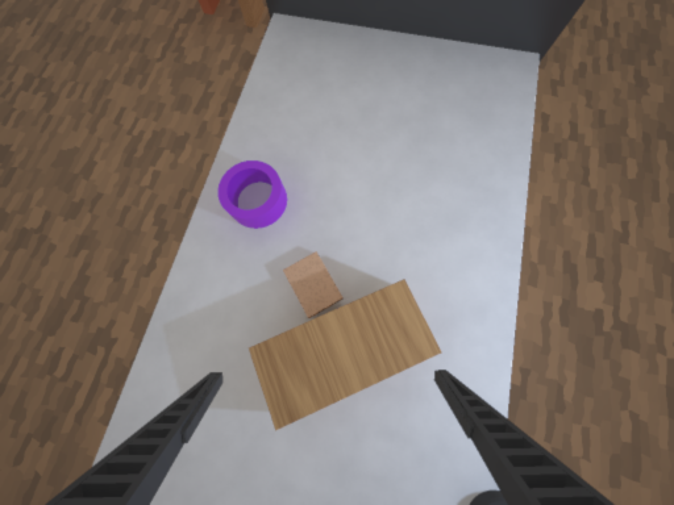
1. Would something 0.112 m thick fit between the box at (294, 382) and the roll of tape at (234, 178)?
Yes.
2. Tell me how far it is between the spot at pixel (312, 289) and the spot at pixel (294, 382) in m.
0.138
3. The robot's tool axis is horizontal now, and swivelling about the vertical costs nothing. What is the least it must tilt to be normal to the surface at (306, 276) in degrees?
90
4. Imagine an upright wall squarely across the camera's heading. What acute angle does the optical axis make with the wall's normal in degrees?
75
